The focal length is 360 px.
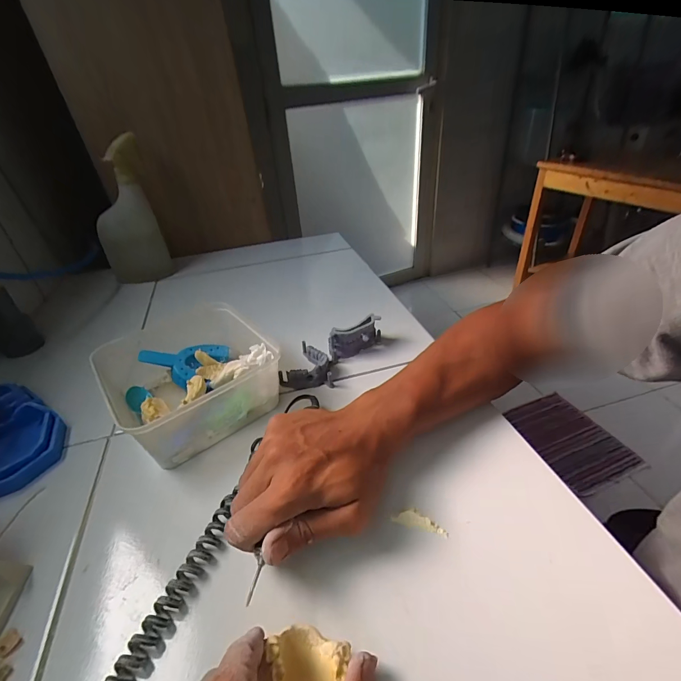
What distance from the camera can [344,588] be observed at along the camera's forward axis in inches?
10.08

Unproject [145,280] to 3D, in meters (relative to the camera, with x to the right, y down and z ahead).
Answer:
(-0.376, -0.115, 0.700)

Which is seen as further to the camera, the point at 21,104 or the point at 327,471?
the point at 21,104

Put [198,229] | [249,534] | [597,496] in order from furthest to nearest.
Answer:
[597,496] → [198,229] → [249,534]

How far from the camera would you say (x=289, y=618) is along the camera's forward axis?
0.804 feet

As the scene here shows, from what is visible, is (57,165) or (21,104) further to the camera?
(57,165)

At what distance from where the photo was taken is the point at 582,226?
178.5cm

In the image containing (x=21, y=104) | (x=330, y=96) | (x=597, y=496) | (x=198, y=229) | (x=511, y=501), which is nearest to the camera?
(x=511, y=501)

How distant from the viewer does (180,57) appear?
570 mm

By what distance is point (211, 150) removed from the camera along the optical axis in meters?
0.689

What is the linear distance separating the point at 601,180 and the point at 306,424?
158.3 cm

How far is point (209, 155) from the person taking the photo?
695 mm

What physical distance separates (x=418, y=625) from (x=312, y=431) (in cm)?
14.6

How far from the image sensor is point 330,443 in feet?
0.924

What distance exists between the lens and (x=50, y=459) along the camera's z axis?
13.93 inches

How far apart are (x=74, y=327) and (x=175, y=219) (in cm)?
29.0

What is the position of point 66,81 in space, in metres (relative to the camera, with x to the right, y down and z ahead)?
(-0.418, -0.395, 0.555)

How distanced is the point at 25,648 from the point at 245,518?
171mm

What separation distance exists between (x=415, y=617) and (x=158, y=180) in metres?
0.792

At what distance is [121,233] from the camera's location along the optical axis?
647 mm

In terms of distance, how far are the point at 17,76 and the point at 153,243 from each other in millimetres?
279

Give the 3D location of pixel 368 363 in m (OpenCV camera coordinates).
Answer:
(0.035, 0.030, 0.462)

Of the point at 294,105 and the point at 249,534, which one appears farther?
the point at 294,105
